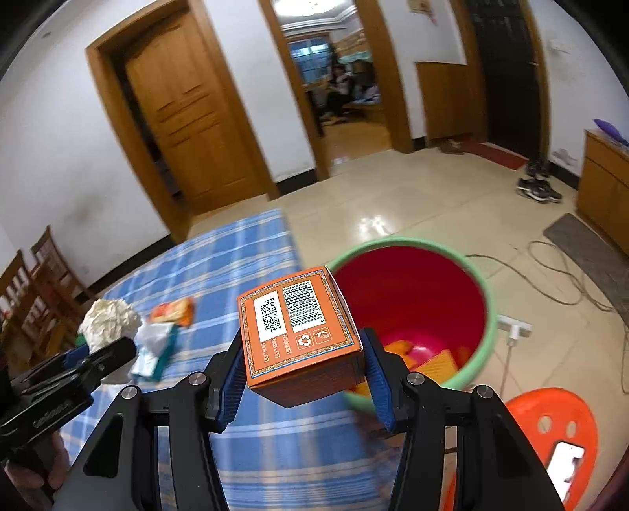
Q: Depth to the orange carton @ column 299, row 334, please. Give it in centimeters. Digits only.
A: 8
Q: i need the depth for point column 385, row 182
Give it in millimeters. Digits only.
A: 1643
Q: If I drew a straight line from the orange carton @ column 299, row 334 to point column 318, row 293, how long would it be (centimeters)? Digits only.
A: 2
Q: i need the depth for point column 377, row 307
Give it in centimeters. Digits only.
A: 41
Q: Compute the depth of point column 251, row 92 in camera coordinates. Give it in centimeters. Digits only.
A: 135
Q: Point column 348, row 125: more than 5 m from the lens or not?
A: no
